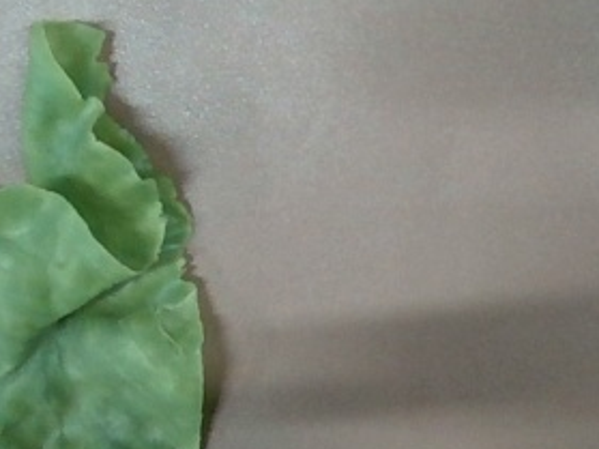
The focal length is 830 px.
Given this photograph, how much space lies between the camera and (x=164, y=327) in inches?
9.18

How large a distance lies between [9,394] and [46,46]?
0.10 m

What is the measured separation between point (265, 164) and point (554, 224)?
8.0 cm

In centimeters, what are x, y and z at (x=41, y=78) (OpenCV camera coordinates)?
(-6.4, -3.6, 22.0)

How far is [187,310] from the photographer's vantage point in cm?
23.2

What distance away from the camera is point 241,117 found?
0.739 ft

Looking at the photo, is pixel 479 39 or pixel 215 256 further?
pixel 215 256

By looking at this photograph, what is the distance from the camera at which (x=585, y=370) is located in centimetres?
22.6

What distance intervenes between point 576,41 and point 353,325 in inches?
3.83

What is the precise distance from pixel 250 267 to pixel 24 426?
0.08 m

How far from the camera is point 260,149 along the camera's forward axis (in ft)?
0.74

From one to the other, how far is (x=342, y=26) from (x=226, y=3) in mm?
30

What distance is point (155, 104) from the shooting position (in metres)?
0.23

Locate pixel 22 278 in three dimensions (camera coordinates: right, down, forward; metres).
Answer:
(-0.069, 0.014, 0.222)

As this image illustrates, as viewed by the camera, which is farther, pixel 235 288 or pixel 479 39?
pixel 235 288

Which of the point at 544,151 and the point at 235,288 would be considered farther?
the point at 235,288

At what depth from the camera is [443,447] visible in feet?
0.78

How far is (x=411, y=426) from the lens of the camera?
0.777 ft

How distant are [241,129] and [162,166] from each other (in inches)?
0.94

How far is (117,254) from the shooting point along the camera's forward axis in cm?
21.8

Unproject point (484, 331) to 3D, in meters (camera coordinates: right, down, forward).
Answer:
(0.052, 0.030, 0.228)
